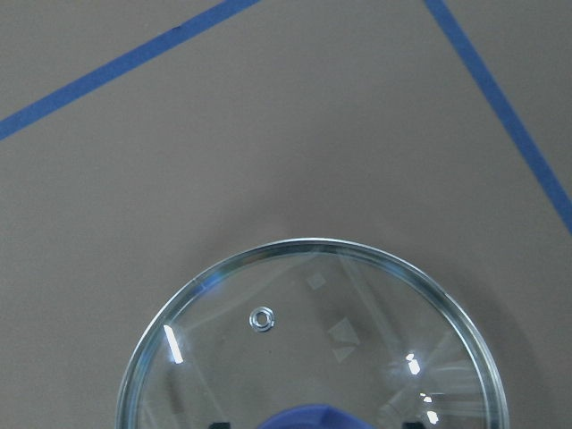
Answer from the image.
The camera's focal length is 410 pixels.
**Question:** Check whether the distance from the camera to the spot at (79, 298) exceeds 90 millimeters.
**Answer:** yep

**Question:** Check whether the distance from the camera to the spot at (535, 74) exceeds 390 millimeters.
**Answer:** nope

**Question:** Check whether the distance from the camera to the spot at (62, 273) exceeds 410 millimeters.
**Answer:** nope

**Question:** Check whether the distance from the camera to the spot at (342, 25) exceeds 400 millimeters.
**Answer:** nope

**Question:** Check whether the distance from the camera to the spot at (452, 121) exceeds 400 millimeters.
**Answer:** nope

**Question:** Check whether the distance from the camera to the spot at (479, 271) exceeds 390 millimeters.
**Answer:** nope

